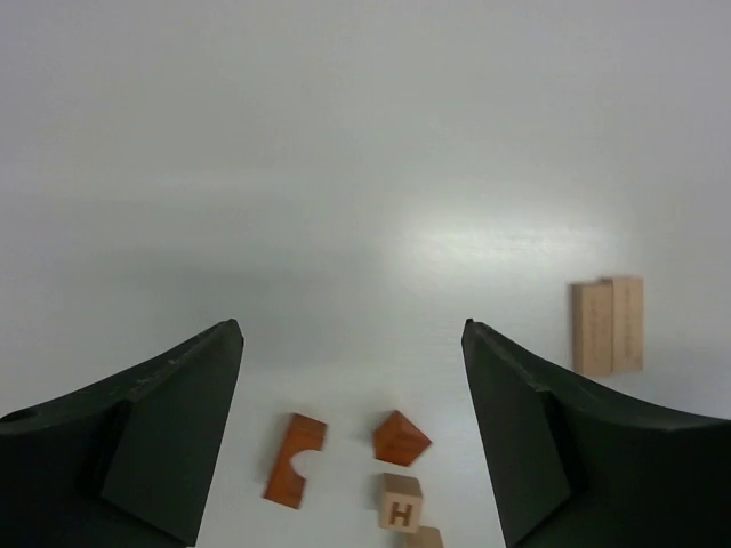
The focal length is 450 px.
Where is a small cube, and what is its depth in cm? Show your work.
Location: (402, 499)
Endpoints: (380, 500), (422, 506)
Size in pixels = sqrt((422 - 380)**2 + (506 - 500)**2) = 42 px
Real size ~ 3.2 cm
Depth = focal length * real size / size in pixels = 450 * 3.2 / 42 = 34.3 cm
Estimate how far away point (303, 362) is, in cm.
35.1
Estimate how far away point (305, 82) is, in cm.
33.3
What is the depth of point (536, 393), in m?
0.085
